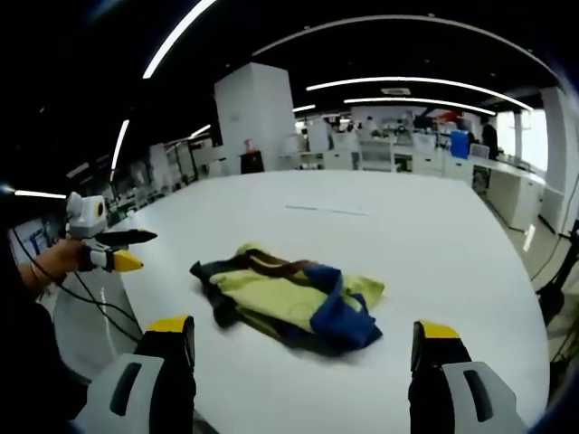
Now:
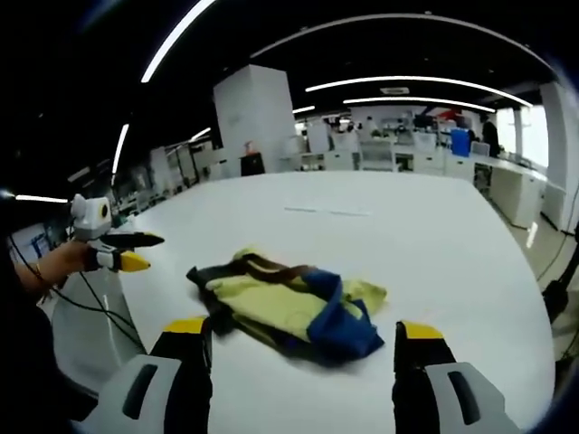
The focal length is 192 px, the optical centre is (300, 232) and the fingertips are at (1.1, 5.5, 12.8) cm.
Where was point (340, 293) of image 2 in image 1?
[341, 287]
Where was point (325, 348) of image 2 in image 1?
[327, 339]
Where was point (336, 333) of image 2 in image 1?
[337, 324]
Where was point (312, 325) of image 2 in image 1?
[315, 316]
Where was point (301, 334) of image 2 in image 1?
[305, 325]
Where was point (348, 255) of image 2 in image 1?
[348, 251]
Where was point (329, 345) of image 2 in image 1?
[331, 336]
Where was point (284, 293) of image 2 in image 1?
[286, 286]
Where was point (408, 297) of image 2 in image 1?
[405, 292]
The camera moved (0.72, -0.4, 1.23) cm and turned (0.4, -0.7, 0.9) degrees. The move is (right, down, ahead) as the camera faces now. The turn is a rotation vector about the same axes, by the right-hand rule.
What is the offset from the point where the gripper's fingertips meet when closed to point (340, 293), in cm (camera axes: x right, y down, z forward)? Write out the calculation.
Same point in image 1: (341, 287)
Lens distortion: small
With the camera's turn undone = (341, 287) rotated by (-0.4, 0.7, -0.9) degrees = (344, 288)
Shift in y = 288 - 293 = -5 px, too small to triangulate
Estimated depth: about 22.5 cm
Right of the camera: about 5.0 cm
Down from the camera: about 7.5 cm
Offset = (right, down, depth) - fingertips = (5.0, 7.5, 22.5) - (1.1, 5.5, 12.8) = (3.9, 2.0, 9.7) cm
Between the fingers? no
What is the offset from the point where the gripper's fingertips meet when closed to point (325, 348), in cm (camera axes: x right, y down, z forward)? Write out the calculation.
Same point in image 1: (327, 339)
Lens distortion: too large to triangulate
Estimated depth: about 17.6 cm
Right of the camera: about 2.7 cm
Down from the camera: about 12.3 cm
Offset = (right, down, depth) - fingertips = (2.7, 12.3, 17.6) - (1.1, 5.5, 12.8) = (1.6, 6.8, 4.8) cm
Between the fingers? no
